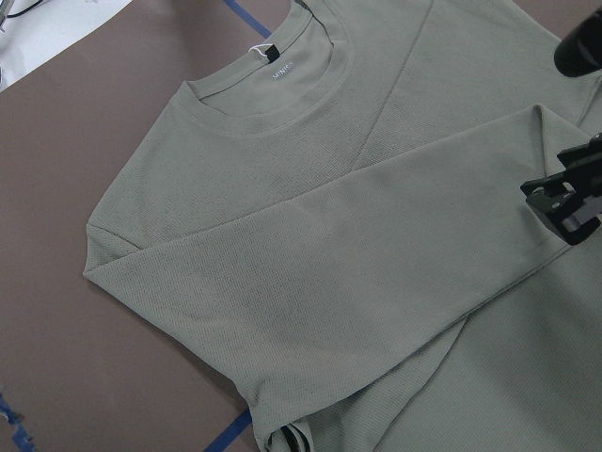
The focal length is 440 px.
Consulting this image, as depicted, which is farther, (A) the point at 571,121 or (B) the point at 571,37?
(A) the point at 571,121

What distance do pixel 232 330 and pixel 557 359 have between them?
0.851 ft

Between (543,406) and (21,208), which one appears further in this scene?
(21,208)

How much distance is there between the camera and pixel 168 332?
1.165 ft

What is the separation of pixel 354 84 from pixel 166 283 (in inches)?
10.43

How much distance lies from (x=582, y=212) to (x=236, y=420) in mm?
286

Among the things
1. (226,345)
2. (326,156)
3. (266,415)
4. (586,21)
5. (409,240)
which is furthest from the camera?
(326,156)

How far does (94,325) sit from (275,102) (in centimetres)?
26.2

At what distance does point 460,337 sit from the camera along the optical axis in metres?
0.35

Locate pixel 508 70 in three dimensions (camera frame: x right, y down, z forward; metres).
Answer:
(0.211, -0.162, 0.446)

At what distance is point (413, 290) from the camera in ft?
1.19

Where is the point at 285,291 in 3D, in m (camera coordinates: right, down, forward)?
(-0.013, 0.053, 0.366)

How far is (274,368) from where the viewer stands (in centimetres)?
34.2

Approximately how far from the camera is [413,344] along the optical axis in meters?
0.34

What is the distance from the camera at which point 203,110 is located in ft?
1.42

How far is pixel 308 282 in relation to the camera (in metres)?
0.37

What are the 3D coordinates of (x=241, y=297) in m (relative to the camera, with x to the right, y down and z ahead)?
(-0.050, 0.057, 0.365)

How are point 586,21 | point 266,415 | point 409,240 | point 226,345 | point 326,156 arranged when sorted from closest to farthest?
point 586,21 → point 266,415 → point 226,345 → point 409,240 → point 326,156

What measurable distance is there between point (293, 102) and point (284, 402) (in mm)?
278

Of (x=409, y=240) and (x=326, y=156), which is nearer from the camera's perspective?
(x=409, y=240)

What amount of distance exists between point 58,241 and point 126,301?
87 mm

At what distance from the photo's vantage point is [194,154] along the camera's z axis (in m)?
0.41

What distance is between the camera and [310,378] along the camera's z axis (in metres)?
0.34
